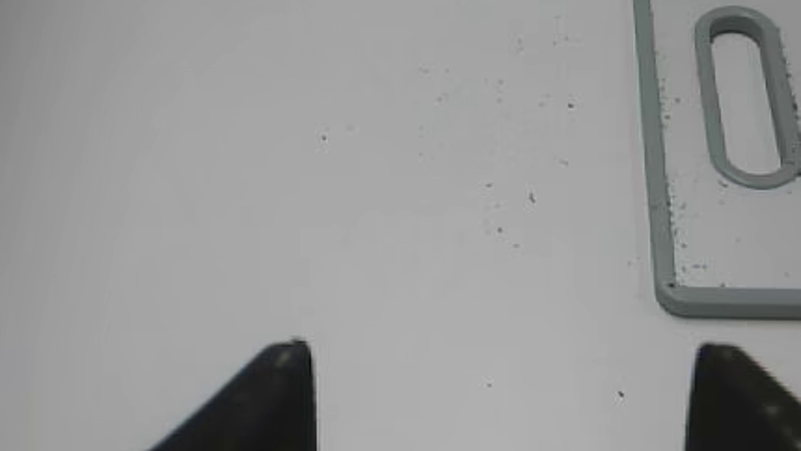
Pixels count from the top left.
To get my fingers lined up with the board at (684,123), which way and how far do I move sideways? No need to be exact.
right 88 millimeters
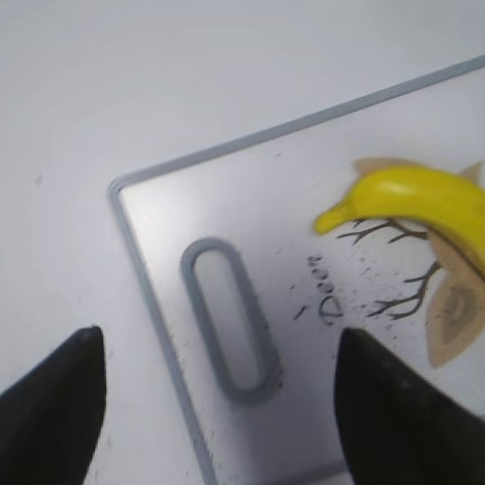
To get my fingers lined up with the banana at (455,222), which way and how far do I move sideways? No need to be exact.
right 141 millimeters
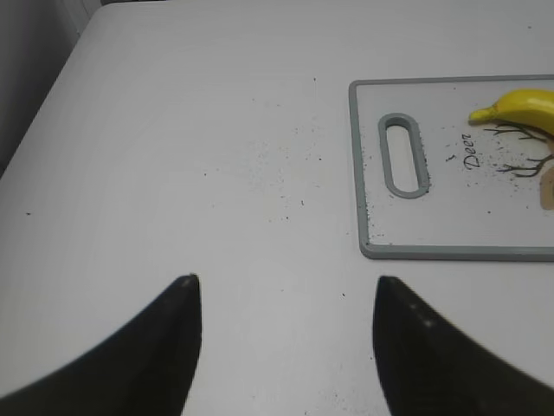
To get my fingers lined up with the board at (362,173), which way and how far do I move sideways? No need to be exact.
right 77 millimeters
